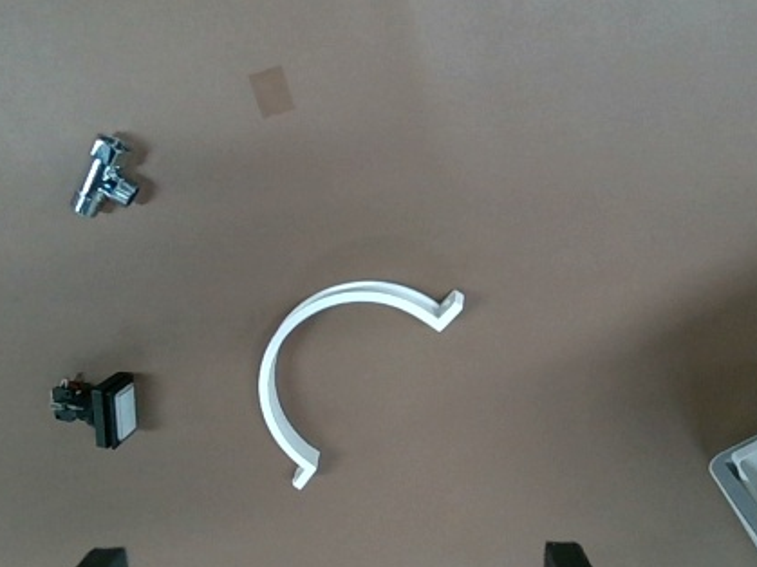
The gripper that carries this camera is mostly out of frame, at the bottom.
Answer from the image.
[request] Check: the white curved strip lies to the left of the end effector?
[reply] No
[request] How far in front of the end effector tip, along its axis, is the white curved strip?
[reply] 13.3 in
